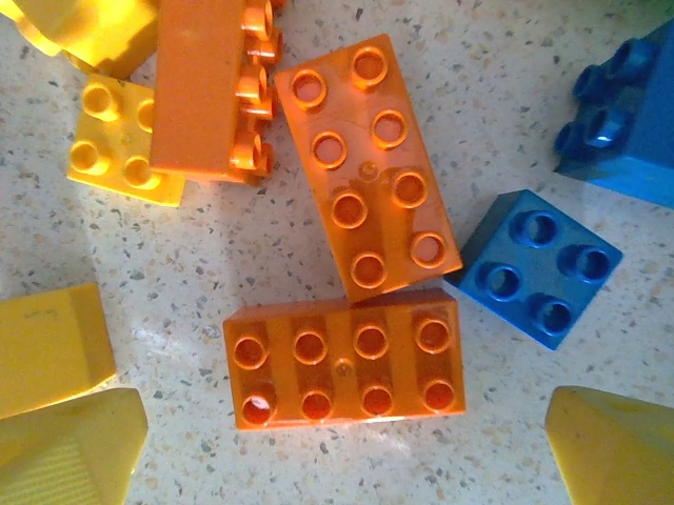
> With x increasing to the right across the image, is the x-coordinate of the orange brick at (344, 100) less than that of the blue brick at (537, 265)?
Yes.
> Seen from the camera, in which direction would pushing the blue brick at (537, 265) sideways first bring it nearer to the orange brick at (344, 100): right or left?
Left.
